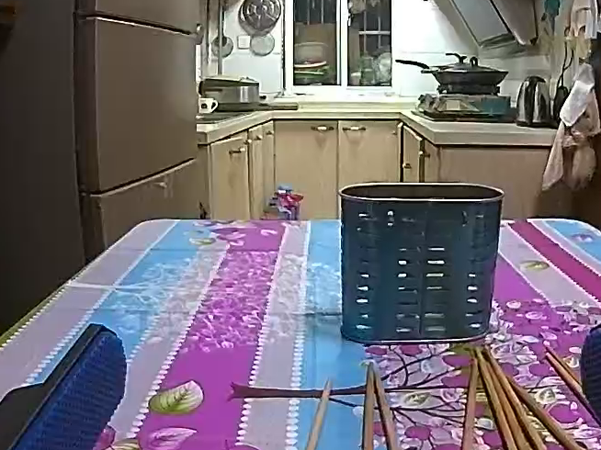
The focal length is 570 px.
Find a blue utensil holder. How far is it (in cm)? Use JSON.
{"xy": [420, 247], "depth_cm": 49.6}
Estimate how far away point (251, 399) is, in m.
0.413
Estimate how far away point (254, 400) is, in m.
0.410
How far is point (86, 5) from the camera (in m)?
0.979
